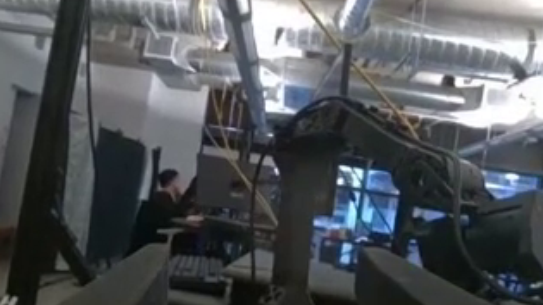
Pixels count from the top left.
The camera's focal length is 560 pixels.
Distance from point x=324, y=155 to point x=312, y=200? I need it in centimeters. Somewhere around 6.3 cm.
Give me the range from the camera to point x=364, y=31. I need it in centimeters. Its depth is about 392.2 cm.
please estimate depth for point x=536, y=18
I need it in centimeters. 403.7 cm, roughly.
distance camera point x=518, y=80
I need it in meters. I'd estimate 4.145 m.
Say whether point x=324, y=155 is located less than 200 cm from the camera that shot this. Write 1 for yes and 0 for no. 1
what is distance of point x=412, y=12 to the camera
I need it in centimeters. 405.4 cm or so.
